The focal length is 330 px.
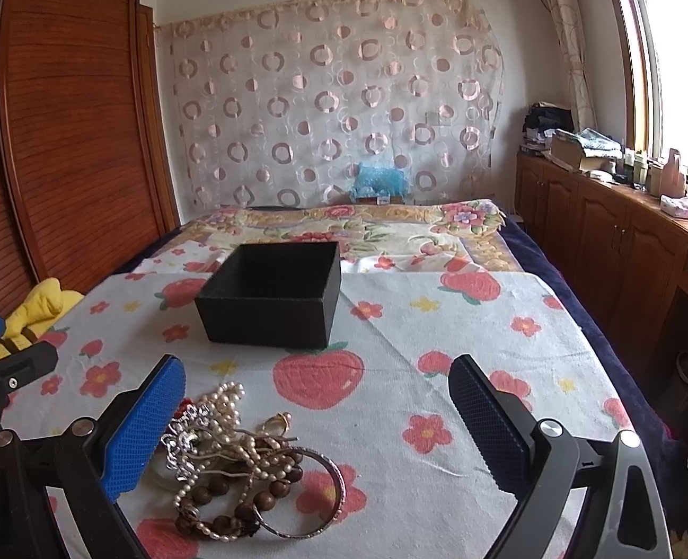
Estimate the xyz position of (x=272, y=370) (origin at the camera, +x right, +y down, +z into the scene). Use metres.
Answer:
(-0.064, 0.083, 0.284)

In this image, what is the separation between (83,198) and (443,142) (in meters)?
2.011

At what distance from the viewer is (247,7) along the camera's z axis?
155.5 cm

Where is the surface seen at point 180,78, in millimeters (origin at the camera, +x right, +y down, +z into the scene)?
(-1139, -1436, 1783)

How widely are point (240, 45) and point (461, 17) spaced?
148.2cm

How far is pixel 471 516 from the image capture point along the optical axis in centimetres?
15.3

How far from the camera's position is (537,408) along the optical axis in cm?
21.8

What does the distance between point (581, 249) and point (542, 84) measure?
4.080ft

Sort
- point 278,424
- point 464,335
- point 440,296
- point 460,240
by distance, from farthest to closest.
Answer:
1. point 460,240
2. point 440,296
3. point 464,335
4. point 278,424

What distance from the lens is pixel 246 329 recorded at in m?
0.303

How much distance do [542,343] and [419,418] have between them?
0.519ft

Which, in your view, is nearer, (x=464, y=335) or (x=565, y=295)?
(x=464, y=335)

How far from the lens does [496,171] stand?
78.48 inches

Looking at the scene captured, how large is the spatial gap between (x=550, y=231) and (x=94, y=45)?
7.863ft

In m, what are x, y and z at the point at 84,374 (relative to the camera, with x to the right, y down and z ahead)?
(-0.282, 0.109, 0.264)

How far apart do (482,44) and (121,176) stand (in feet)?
7.203

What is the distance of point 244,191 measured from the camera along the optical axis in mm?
2198

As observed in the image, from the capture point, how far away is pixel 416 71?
1740mm

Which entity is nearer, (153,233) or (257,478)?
(257,478)

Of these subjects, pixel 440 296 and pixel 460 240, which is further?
pixel 460 240

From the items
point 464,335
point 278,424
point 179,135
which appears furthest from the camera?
point 179,135

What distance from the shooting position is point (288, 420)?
0.751 feet

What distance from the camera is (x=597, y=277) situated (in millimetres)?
1194
